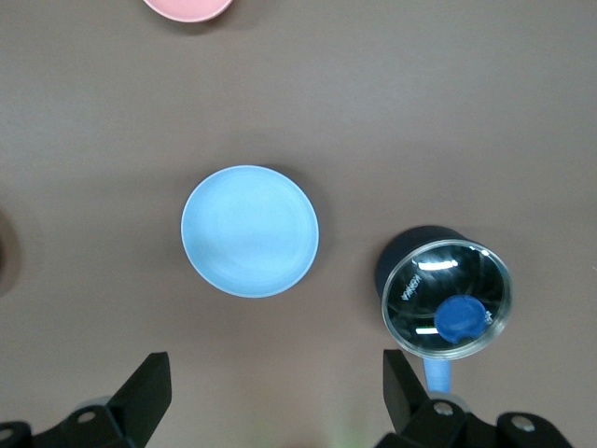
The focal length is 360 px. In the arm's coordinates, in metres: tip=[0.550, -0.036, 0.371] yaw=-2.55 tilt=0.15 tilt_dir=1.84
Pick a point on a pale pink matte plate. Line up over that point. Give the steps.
Pale pink matte plate: pixel (189, 14)
Spot straight below the gripper: (302, 201)
Error right in the image ~ -0.140 m
Error up in the image ~ 0.242 m
Image right, in the arm's axes = (cos(yaw), sin(yaw)) = (cos(-2.55), sin(-2.55)) = (-0.830, -0.558)
Image up, in the arm's axes = (-sin(yaw), cos(yaw)) = (0.558, -0.830)
Move = error right * image right + error up * image up = -0.140 * (-0.830, -0.558) + 0.242 * (0.558, -0.830) = (0.251, -0.123) m
Goal = tip + move = (0.550, -0.036) + (0.251, -0.123) = (0.801, -0.159) m
Length of the move = sqrt(0.251**2 + (-0.123)**2) = 0.280 m
Lined up before the move (within 0.02 m)? 0.280 >= 0.02, so no
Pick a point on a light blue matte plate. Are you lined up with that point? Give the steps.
Light blue matte plate: pixel (249, 229)
Spot straight below the gripper: (302, 201)
Error right in the image ~ -0.080 m
Error up in the image ~ -0.042 m
Image right, in the arm's axes = (cos(yaw), sin(yaw)) = (cos(-2.55), sin(-2.55)) = (-0.830, -0.558)
Image up, in the arm's axes = (-sin(yaw), cos(yaw)) = (0.558, -0.830)
Move = error right * image right + error up * image up = -0.080 * (-0.830, -0.558) + (-0.042) * (0.558, -0.830) = (0.043, 0.080) m
Goal = tip + move = (0.550, -0.036) + (0.043, 0.080) = (0.593, 0.044) m
Length of the move = sqrt(0.043**2 + 0.080**2) = 0.091 m
Lined up (within 0.02 m)? 0.091 >= 0.02, so no
